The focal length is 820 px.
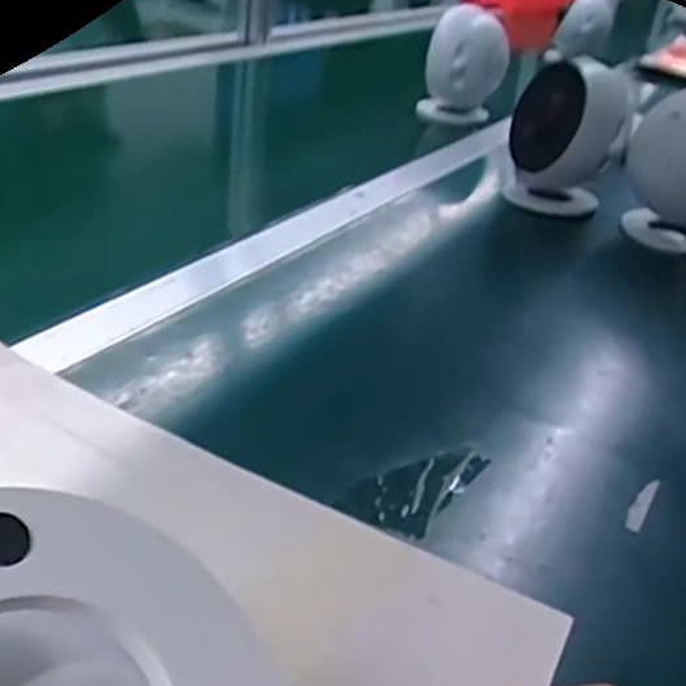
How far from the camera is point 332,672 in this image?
29.6 cm

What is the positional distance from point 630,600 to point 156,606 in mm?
258

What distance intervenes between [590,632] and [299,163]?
1021 mm

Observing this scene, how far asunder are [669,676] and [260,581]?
0.545 feet

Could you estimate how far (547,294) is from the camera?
75.6 cm

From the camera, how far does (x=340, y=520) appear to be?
369 millimetres

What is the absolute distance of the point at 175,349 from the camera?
0.48 m

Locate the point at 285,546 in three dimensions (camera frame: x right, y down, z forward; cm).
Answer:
(-2.5, 8.7, 34.6)

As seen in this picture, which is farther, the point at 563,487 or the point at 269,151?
the point at 269,151

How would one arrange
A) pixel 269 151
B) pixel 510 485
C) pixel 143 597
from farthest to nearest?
1. pixel 269 151
2. pixel 510 485
3. pixel 143 597

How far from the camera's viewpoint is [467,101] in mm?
986

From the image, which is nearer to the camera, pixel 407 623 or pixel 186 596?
pixel 186 596

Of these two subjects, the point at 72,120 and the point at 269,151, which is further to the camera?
the point at 72,120

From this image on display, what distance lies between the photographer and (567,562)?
1.199 ft

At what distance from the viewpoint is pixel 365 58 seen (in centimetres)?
108.8

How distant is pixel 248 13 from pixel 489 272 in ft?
2.15

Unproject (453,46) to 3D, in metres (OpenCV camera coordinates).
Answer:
(0.127, -0.342, 0.947)

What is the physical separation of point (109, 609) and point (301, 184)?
1.16 metres

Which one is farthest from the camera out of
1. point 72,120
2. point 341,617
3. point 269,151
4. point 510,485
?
point 72,120

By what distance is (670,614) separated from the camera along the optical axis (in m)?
0.35

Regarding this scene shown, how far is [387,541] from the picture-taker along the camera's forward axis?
361 millimetres

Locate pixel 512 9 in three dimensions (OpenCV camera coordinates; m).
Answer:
(0.385, -0.757, 1.867)

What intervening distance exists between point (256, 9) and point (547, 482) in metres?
0.98
